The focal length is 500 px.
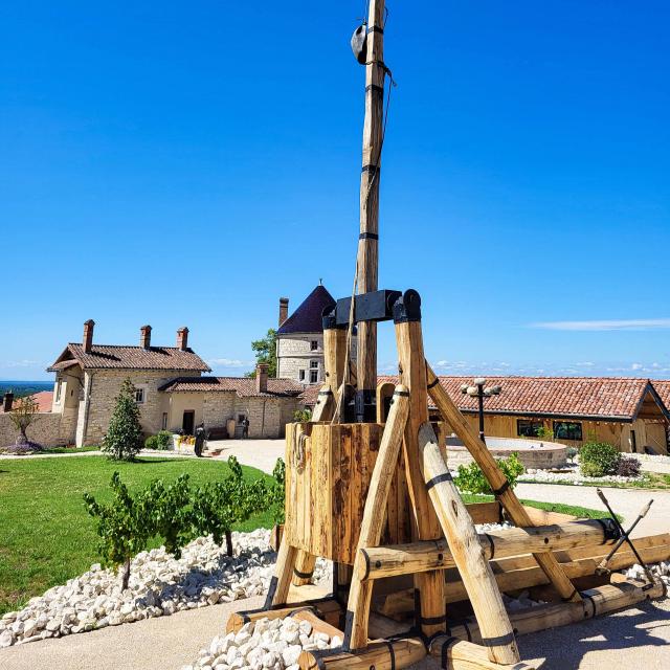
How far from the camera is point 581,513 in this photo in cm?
1056

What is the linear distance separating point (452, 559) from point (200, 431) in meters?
21.6

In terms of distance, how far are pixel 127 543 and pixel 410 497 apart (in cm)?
366

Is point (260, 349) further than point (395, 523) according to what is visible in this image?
Yes

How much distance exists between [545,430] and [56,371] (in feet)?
91.3

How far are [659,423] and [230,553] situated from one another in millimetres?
22932

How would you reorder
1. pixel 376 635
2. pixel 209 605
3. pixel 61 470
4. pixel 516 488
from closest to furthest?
pixel 376 635 → pixel 209 605 → pixel 516 488 → pixel 61 470

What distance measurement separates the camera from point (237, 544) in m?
7.83

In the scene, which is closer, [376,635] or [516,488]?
[376,635]

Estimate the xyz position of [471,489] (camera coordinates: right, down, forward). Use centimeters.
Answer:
(280, 316, 1034)

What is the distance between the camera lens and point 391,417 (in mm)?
4047

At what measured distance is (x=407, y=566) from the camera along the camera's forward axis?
3723mm

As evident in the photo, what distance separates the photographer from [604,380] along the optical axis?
2359cm

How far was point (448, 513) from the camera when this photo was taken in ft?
12.5

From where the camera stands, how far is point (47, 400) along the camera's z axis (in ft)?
147

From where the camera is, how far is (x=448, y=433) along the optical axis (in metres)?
25.1

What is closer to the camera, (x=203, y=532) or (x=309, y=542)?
(x=309, y=542)

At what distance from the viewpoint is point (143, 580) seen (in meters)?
6.31

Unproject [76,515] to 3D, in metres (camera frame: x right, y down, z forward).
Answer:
(-5.39, 3.78, 10.55)

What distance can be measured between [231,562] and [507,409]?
1925cm

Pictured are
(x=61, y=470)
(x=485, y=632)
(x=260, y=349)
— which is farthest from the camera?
(x=260, y=349)

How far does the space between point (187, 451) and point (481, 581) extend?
24344 millimetres

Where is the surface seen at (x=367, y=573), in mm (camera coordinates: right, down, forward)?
(234, 1690, 3582)
